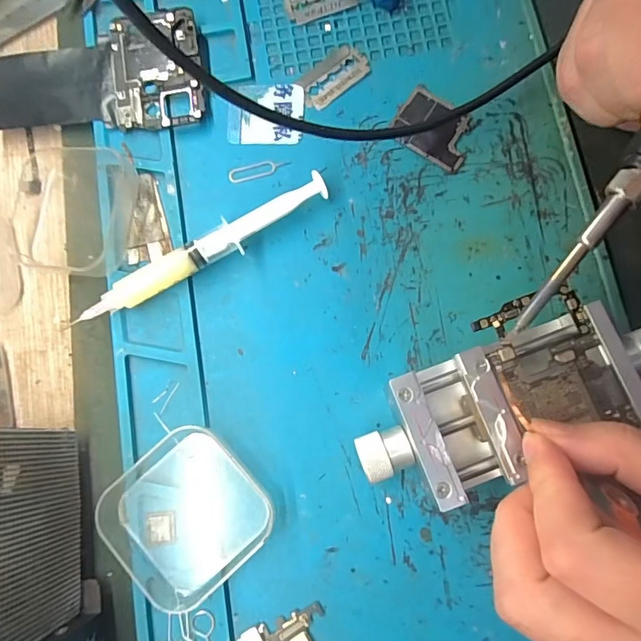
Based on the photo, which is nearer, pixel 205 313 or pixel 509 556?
pixel 509 556

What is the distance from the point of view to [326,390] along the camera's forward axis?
22.0cm

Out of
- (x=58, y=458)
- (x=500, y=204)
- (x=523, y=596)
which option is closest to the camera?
(x=523, y=596)

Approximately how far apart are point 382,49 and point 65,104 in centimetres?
17.5

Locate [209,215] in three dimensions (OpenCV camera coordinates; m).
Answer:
(-0.057, -0.054, 0.242)

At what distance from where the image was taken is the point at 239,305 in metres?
0.23

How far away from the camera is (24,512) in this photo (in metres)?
0.18

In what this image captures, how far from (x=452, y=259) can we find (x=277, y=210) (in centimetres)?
9.1

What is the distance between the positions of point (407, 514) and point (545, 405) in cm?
7.8

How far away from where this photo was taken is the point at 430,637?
0.632ft

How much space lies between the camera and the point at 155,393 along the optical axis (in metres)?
0.22

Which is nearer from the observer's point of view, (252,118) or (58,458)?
(58,458)

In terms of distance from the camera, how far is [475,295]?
0.23 meters

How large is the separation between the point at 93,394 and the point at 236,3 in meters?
0.23

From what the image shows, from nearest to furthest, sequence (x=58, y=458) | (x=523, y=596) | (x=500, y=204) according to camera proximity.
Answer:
(x=523, y=596)
(x=58, y=458)
(x=500, y=204)

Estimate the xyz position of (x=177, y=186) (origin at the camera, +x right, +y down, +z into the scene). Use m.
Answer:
(-0.073, -0.068, 0.242)

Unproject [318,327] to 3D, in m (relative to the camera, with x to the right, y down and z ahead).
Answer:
(-0.001, 0.005, 0.227)

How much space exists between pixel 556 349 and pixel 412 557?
11.2cm

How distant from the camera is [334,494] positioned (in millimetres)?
209

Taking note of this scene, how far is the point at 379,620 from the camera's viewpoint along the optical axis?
196mm

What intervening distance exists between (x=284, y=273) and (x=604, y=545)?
0.17 metres

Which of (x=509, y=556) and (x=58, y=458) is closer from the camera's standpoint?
(x=509, y=556)

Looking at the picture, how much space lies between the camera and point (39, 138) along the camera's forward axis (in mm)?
259
